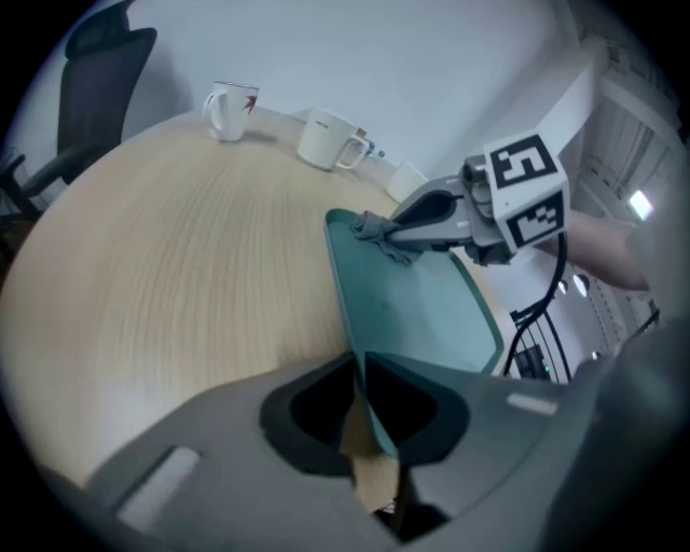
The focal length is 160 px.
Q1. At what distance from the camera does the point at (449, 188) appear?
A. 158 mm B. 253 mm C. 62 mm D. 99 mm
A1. A.

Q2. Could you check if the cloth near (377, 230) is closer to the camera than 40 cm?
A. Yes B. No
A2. A.

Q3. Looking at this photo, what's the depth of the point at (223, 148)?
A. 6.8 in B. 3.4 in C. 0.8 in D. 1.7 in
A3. A.

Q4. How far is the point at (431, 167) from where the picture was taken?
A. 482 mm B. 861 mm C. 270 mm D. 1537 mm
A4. B.

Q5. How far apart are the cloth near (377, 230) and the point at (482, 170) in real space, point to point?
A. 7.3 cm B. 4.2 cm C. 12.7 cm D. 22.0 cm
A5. C.

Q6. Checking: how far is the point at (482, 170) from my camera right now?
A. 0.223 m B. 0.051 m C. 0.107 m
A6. C.

